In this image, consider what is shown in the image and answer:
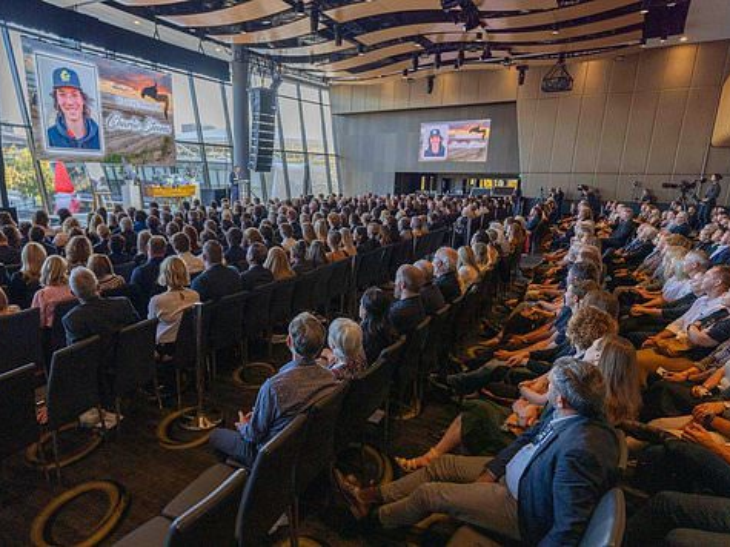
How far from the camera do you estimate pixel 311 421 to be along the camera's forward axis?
1.83 metres

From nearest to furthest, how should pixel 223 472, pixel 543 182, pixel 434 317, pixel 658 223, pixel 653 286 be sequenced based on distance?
pixel 223 472 < pixel 434 317 < pixel 653 286 < pixel 658 223 < pixel 543 182

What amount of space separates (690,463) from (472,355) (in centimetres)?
226

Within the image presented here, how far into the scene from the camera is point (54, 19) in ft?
26.1

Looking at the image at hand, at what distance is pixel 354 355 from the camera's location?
7.96 feet

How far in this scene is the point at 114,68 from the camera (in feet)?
32.4

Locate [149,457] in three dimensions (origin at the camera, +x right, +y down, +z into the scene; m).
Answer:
(-1.43, 1.22, 2.69)

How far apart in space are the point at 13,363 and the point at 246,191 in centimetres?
1076

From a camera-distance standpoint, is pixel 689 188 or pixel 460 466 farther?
pixel 689 188

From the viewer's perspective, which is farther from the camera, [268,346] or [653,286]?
[653,286]

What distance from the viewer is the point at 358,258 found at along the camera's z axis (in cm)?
601

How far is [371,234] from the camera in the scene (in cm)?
715

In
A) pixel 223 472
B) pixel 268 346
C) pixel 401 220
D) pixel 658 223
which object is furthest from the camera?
pixel 658 223

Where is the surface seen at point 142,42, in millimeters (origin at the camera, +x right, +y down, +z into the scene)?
(-5479, -5670, 9936)

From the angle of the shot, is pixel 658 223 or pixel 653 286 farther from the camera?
pixel 658 223

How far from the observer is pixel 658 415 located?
9.68 ft

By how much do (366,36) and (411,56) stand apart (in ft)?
9.94

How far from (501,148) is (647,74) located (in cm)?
502

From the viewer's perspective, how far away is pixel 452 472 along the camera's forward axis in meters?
2.25

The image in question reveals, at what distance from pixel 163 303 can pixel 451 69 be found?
666 inches

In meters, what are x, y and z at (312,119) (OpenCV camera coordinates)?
(-2.47, -7.11, 19.37)

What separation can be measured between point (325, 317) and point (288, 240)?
1.23 meters

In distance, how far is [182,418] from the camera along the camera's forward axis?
3.15 m
